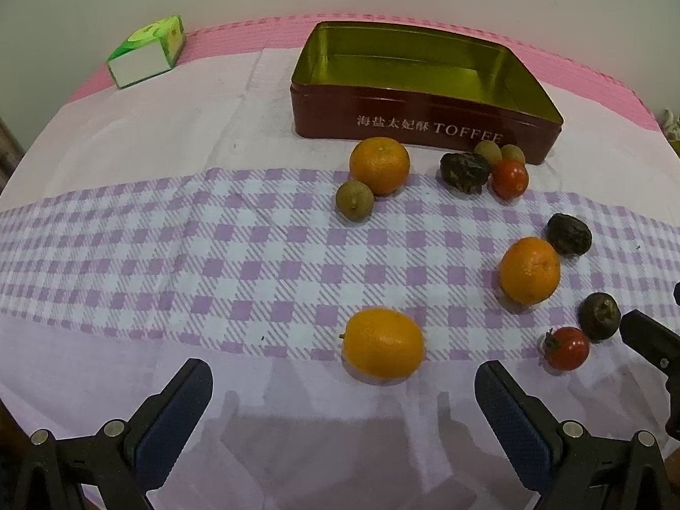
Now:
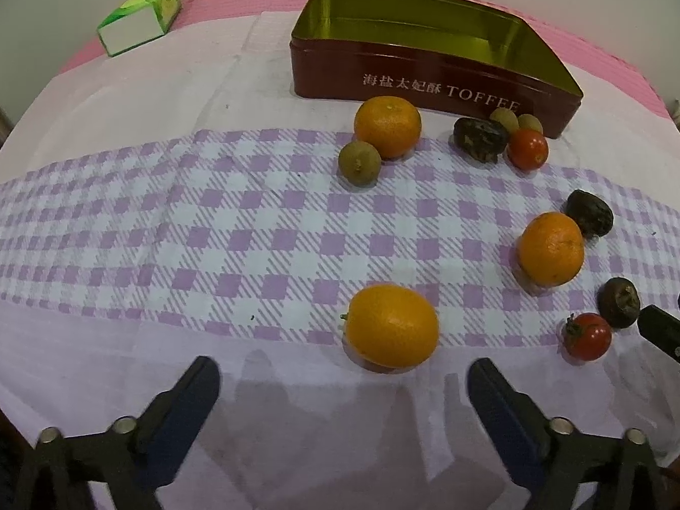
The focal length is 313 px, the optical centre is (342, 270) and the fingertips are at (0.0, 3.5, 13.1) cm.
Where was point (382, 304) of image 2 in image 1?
[374, 325]
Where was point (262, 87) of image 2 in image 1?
[266, 127]
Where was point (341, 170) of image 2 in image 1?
[339, 207]
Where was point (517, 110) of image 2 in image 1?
[500, 141]
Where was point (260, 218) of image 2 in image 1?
[268, 251]
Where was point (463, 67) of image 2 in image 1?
[448, 105]
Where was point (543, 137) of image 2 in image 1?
[524, 166]
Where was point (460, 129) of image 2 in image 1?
[445, 165]
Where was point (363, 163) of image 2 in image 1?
[357, 201]
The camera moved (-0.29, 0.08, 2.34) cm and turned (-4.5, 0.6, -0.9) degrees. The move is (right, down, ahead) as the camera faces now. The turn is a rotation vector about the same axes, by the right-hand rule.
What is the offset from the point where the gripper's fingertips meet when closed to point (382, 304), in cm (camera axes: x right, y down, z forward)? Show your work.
Same point in image 1: (374, 325)
Lens distortion: small
Corrected for the turn = (374, 325) rotated by (4.5, -0.6, 0.9) degrees = (370, 300)
Parallax in x = 370 - 382 = -12 px
Pixels from centre = 370 - 342 = 28 px
Depth = (focal length × move right - pixels from centre × move ahead) / parallax = (313 × (-0.29) - 28 × 2.34) / (-12) = (-90.77 - 65.52) / (-12) = -156.29 / (-12) = 13.0 cm
Right of the camera = (x - centre x) × depth / focal length = (382 - 342) × 13.0 / 313 = 1.7 cm
Down from the camera = (y - centre y) × depth / focal length = (304 - 270) × 13.0 / 313 = 1.4 cm
Offset = (right, down, depth) - fingertips = (1.7, 1.4, 13.0) - (0.0, 3.5, 13.1) = (1.7, -2.1, -0.1) cm
Is that point where the fingertips would close? no
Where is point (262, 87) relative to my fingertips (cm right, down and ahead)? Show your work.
Same point in image 1: (266, 127)
Lens distortion: too large to triangulate
Depth by eye ≈ 21.5 cm
Right of the camera ≈ -6.4 cm
Down from the camera ≈ -14.7 cm
Offset = (right, down, depth) - fingertips = (-6.4, -14.7, 21.5) - (0.0, 3.5, 13.1) = (-6.4, -18.2, 8.4) cm
Is that point where the fingertips would close? no
